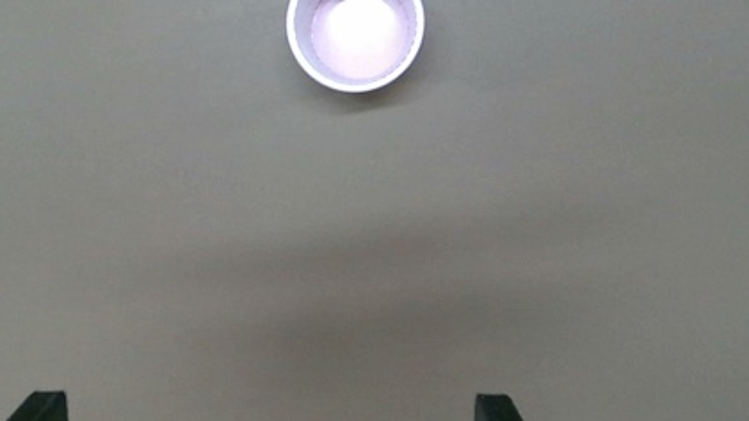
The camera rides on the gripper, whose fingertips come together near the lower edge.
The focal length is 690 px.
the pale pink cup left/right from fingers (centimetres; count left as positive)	-4.0
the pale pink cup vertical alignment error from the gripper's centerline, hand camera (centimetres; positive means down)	-12.7
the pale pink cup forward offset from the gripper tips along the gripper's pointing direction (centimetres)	37.6
